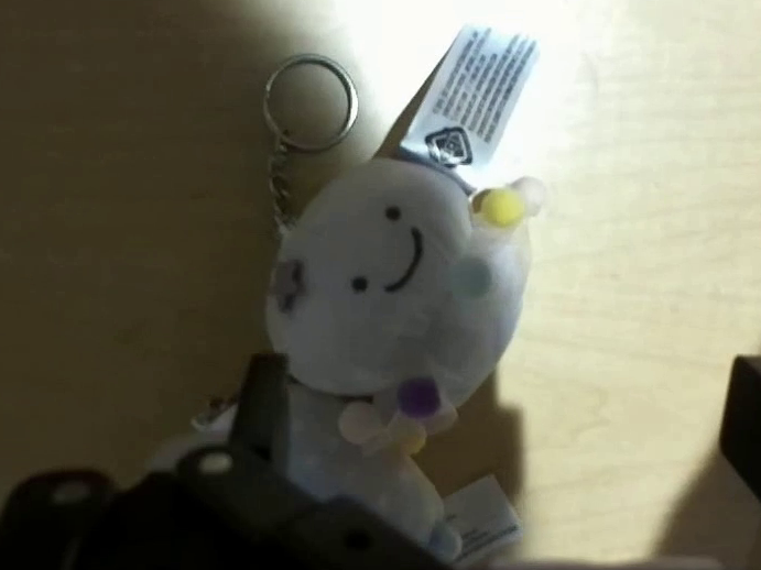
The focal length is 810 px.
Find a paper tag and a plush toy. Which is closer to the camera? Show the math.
Paper tag: at (481, 515), depth ≈ 26.7 cm
Plush toy: at (398, 278), depth ≈ 19.5 cm
Depths: 19.5 < 26.7
Answer: plush toy
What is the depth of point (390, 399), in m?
0.207
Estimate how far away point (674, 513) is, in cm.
27.8
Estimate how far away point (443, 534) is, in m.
0.246
